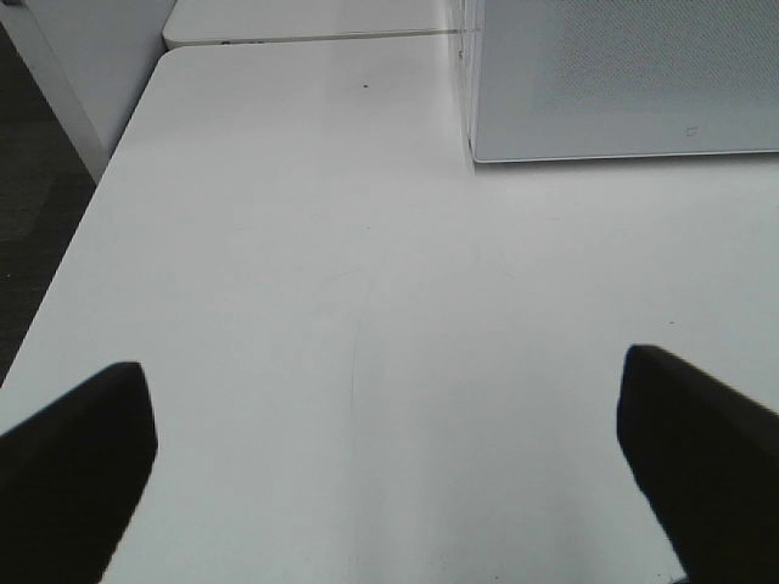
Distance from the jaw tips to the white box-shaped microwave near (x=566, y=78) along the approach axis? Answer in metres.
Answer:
0.37
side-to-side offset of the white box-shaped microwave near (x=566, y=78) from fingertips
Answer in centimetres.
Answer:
14 to the right
